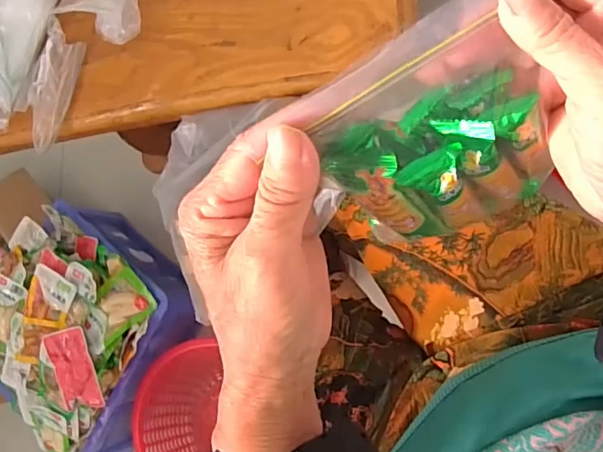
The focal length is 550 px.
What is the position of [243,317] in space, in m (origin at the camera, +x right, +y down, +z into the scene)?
(-0.024, 0.038, 0.226)

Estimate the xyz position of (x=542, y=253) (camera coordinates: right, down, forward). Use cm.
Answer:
(18.8, 2.2, 39.9)

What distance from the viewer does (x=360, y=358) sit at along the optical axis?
1.511 feet

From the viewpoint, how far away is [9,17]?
0.570 metres

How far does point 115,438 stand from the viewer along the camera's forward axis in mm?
907

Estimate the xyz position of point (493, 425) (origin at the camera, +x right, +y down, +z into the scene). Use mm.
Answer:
(124, 132, 327)

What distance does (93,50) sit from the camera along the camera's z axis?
0.562 m

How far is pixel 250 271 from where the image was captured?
0.217 metres

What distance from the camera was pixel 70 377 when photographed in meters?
0.830

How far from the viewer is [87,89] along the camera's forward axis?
558 millimetres

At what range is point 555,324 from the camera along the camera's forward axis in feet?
1.285

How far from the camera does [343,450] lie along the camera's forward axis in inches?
9.91
